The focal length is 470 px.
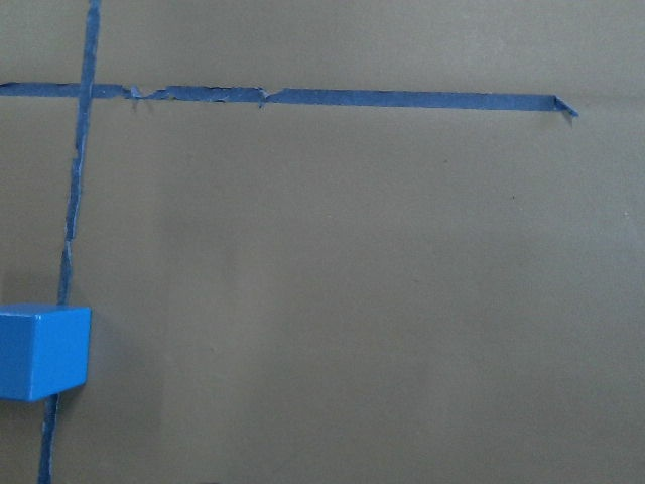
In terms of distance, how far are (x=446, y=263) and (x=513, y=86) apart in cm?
11.6

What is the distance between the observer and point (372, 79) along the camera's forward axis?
29.7cm

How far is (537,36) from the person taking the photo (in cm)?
28.5

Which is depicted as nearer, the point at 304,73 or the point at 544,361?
the point at 544,361

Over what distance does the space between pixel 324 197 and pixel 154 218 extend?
0.12 metres

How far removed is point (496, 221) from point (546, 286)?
0.05 meters

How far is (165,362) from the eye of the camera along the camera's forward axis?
304mm

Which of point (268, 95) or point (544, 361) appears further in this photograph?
point (268, 95)

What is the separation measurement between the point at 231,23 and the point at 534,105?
7.96 inches

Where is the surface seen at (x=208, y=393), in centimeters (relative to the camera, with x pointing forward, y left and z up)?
(29.9, 7.4, -9.8)

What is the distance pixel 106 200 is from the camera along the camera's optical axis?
316mm

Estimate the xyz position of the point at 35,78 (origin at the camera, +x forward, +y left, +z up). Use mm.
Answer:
(329, 204, 115)

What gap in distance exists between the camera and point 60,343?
0.28 m

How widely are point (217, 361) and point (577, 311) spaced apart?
22.2 cm

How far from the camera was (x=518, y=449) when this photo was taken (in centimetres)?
27.3

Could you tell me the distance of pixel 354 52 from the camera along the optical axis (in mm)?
300

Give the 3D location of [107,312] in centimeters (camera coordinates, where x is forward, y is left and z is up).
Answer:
(31.2, 14.5, -4.8)

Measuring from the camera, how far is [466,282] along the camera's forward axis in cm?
28.2

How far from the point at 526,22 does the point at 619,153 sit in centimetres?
9.7

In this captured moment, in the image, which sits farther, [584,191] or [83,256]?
[83,256]

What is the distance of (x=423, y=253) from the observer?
0.29m
